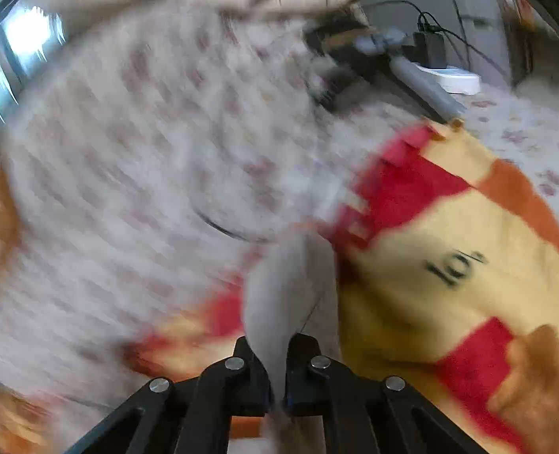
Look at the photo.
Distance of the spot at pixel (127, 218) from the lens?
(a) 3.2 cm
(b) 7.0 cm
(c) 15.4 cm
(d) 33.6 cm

d

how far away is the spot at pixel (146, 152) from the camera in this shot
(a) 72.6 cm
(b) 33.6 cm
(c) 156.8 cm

b

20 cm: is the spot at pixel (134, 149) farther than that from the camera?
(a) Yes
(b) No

a

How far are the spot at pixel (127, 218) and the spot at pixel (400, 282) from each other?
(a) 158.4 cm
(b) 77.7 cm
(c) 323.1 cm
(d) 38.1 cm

d

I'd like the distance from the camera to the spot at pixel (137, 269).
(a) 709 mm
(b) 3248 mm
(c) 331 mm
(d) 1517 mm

c

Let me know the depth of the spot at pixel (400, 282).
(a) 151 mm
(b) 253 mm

a

